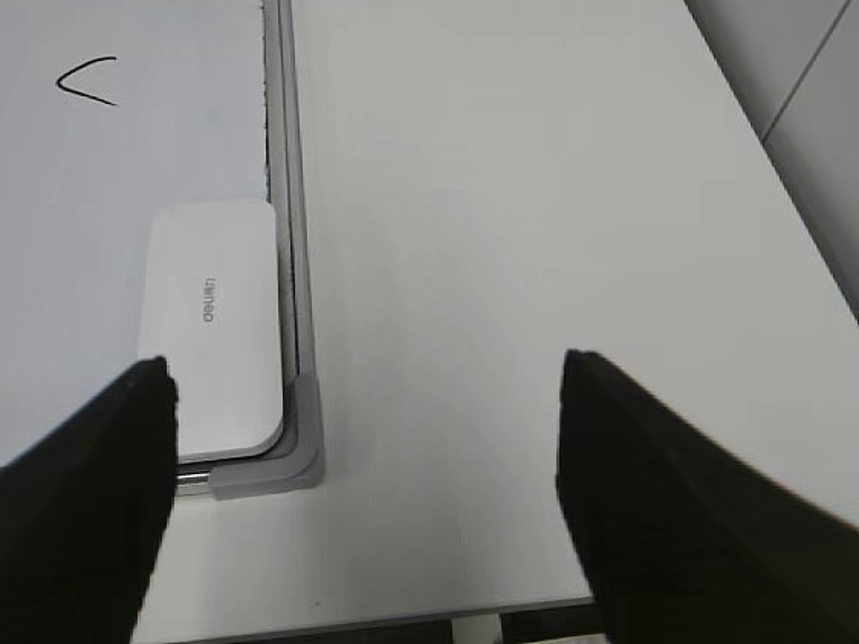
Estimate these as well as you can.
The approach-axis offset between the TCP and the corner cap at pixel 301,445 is 0.153 m.
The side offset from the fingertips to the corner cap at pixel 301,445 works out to 0.025 m to the left.
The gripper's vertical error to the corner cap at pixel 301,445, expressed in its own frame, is 0.132 m down.
